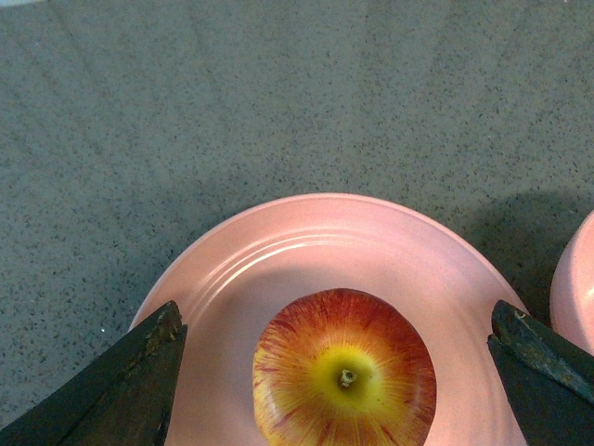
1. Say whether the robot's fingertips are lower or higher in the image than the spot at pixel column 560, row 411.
higher
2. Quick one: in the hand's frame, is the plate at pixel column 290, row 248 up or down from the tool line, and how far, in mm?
down 47 mm
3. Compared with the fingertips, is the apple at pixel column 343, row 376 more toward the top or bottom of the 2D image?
bottom
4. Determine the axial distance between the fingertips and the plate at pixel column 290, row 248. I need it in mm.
101 mm
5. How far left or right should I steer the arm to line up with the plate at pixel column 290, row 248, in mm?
left 13 mm
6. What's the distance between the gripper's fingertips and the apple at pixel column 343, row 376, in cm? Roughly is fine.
4 cm
